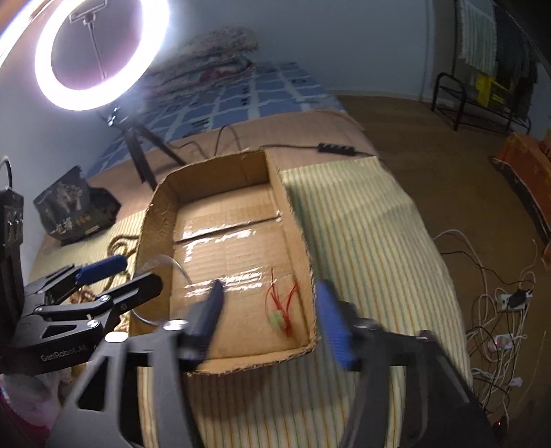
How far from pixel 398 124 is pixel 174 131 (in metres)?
1.253

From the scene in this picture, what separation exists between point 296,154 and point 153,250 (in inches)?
11.27

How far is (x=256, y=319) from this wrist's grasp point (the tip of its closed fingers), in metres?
0.094

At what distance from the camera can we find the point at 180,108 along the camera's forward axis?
0.763m

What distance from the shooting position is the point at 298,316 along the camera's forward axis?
197 millimetres

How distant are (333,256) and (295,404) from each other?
0.167m

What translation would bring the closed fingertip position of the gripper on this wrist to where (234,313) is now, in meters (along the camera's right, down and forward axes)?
(-0.040, 0.053, 0.081)

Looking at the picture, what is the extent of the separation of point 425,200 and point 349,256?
700 mm

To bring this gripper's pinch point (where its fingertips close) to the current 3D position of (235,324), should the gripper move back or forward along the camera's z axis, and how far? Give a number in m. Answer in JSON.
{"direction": "forward", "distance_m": 0.074}

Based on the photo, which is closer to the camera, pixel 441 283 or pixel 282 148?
pixel 441 283

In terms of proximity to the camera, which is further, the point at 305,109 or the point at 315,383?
the point at 305,109

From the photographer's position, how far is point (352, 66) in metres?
1.156

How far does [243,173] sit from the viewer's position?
1.014 feet

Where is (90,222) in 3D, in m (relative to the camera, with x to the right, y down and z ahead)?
(-0.368, -0.013, 0.314)

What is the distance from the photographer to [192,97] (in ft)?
2.743

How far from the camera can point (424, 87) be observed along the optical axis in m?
1.163

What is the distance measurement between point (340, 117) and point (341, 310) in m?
0.506

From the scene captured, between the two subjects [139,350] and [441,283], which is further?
[441,283]

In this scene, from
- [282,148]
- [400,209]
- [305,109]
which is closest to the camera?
[400,209]

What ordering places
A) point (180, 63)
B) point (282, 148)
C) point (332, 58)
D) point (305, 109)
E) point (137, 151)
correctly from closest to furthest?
point (137, 151), point (282, 148), point (305, 109), point (180, 63), point (332, 58)

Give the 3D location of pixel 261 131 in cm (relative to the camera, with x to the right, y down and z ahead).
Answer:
(-2.3, -22.2, 44.8)

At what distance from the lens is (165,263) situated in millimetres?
248

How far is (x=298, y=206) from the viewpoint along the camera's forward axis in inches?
11.28

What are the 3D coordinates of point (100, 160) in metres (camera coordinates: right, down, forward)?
(-0.733, -0.292, 0.654)

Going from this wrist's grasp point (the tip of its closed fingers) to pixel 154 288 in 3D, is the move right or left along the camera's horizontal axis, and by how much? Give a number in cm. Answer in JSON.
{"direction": "left", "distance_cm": 8.5}

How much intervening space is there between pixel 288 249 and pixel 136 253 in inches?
7.01

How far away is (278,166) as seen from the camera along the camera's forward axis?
358mm
